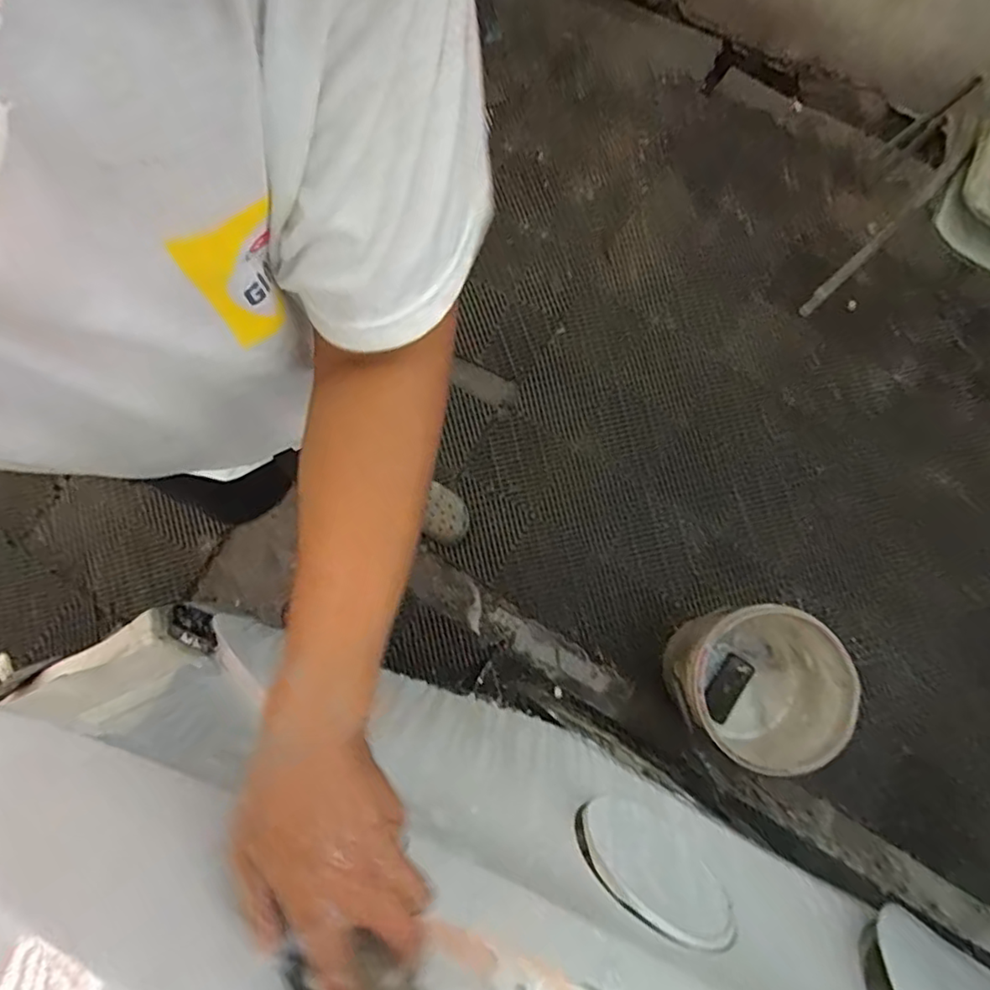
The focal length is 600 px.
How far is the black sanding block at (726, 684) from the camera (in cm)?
131.2
